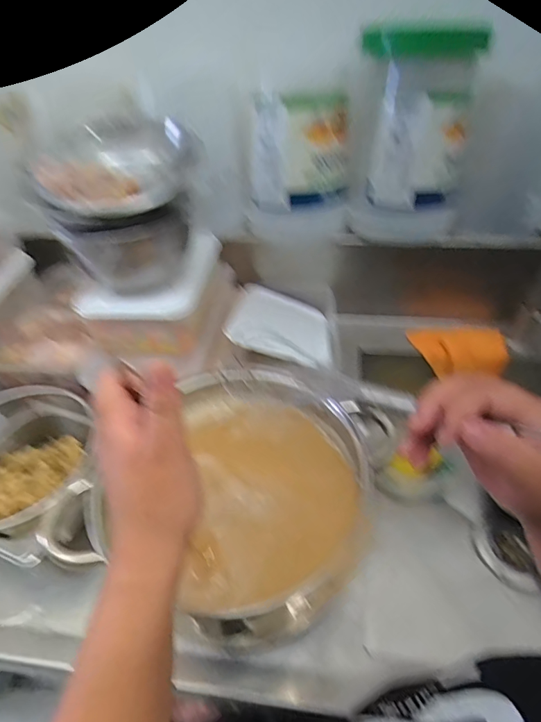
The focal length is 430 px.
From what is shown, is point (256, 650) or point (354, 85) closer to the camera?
point (256, 650)

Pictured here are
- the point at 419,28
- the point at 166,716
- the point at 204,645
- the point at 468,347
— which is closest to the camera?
the point at 166,716

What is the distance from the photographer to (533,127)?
56.6cm

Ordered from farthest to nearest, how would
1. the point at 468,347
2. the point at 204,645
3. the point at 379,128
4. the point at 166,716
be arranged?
the point at 468,347 → the point at 379,128 → the point at 204,645 → the point at 166,716

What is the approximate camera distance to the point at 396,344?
27.78 inches

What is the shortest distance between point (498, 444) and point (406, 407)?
0.198 feet

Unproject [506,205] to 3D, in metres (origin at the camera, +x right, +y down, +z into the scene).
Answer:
(0.368, -0.242, 0.666)

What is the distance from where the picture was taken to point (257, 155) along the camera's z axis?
59.4cm

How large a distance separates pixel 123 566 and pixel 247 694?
0.818ft

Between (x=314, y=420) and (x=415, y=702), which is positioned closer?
(x=415, y=702)

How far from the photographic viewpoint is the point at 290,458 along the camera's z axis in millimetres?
457

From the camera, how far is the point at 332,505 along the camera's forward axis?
420mm

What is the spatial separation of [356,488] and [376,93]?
0.48m

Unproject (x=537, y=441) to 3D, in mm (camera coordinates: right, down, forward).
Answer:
(159, 48, 255)

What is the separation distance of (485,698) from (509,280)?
2.103ft

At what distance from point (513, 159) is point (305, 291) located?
0.36 metres

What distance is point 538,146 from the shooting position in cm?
56.2

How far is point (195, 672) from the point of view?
1.255ft

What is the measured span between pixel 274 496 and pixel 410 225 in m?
0.42

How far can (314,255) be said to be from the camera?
0.69 m

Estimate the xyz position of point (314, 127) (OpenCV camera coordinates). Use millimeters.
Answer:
(58, -306, 562)

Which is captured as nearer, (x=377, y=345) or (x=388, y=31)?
(x=388, y=31)

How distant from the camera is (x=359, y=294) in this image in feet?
2.71
